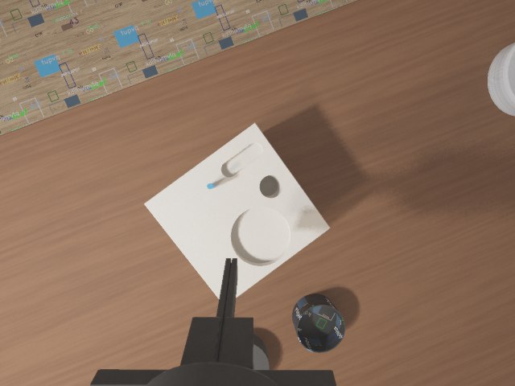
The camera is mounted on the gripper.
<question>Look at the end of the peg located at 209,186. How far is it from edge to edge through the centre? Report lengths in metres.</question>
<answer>0.005 metres.</answer>
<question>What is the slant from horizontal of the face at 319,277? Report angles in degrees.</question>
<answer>0 deg.</answer>
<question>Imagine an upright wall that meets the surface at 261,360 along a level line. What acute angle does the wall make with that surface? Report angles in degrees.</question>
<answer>89 deg.</answer>
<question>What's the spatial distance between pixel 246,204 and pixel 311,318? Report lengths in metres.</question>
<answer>0.180 metres.</answer>
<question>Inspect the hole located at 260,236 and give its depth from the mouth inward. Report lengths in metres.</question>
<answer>0.007 metres.</answer>
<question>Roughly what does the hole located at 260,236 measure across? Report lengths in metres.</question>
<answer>0.054 metres.</answer>
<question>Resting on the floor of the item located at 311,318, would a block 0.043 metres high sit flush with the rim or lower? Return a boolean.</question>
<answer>False</answer>
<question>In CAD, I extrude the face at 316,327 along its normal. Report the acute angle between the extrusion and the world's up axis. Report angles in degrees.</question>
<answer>0 deg.</answer>
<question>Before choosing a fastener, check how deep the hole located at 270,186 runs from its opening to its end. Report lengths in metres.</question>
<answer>0.029 metres.</answer>
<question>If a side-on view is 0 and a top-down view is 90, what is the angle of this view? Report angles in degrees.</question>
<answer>85 deg.</answer>
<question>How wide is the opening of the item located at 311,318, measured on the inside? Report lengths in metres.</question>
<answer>0.054 metres.</answer>
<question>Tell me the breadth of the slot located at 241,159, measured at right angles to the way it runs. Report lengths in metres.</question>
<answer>0.014 metres.</answer>
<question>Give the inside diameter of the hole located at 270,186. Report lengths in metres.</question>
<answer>0.020 metres.</answer>
